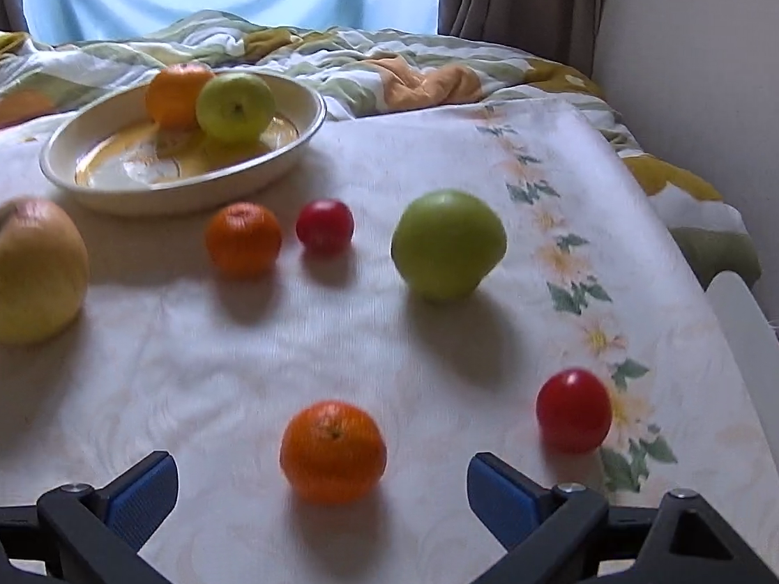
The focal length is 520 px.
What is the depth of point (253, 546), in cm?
16.5
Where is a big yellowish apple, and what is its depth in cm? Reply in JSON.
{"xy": [19, 270], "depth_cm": 19.3}
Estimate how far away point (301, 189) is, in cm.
31.1
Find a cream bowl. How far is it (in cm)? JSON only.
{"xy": [185, 200], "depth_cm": 27.2}
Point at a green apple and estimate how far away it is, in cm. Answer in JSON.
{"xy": [448, 242], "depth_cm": 21.5}
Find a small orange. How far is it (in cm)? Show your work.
Pixel: (333, 449)
Edges: (280, 452), (386, 452)
Span in pixels = 386 - 280 = 106 px
True span ≈ 3.5 cm
Distance = focal length * true span / span in pixels = 520 * 3.5 / 106 = 17.2 cm
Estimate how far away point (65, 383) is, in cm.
21.3
